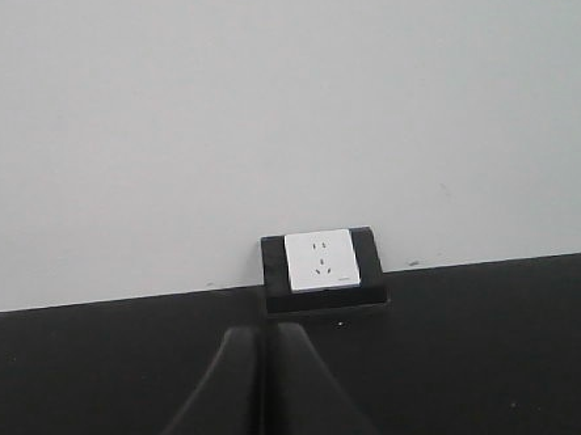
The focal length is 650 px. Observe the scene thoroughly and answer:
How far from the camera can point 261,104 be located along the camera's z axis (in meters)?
0.783

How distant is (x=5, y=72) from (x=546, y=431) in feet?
2.216

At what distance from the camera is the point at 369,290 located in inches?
30.53

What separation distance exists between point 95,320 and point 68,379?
0.129 metres

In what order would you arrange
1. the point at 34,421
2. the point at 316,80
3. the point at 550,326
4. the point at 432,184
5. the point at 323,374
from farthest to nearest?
1. the point at 432,184
2. the point at 316,80
3. the point at 550,326
4. the point at 34,421
5. the point at 323,374

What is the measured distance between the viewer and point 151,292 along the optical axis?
33.50 inches

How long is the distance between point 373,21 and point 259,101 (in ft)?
0.538

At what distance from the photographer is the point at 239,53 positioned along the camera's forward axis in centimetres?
76.1

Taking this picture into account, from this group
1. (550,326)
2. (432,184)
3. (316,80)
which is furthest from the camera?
(432,184)

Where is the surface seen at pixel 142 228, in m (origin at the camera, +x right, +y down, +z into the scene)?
(-0.192, 0.015, 0.823)

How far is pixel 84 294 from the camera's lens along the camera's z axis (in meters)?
0.844

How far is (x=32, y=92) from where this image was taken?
0.753 metres

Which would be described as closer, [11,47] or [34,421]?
[34,421]

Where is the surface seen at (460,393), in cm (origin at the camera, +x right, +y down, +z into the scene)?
(15.6, 16.2, 60.2)

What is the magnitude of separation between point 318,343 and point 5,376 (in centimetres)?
33.7

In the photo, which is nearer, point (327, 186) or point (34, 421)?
point (34, 421)

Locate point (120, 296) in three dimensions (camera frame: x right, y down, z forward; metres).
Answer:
(-0.227, 0.106, 0.848)

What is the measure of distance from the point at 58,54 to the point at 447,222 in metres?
0.530

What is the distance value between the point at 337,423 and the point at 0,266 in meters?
0.832

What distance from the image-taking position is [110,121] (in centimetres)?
77.4

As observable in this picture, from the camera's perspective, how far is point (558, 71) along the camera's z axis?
80.1cm

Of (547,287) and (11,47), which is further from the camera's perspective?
(547,287)

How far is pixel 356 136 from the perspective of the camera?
80.8 cm
